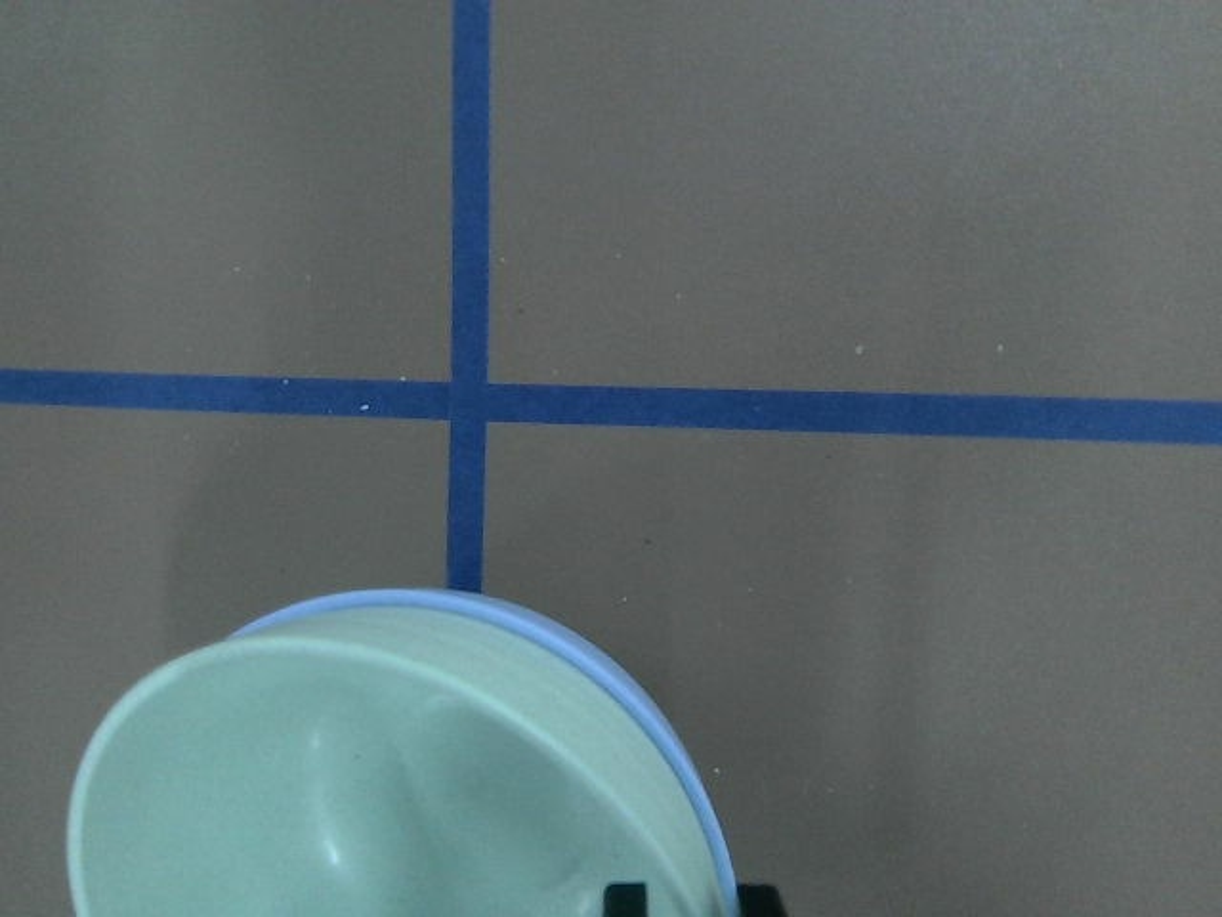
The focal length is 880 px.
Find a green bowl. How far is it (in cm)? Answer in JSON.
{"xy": [371, 753], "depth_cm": 20.7}
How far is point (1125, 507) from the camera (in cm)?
20.8
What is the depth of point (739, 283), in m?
0.220
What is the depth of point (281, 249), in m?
0.238
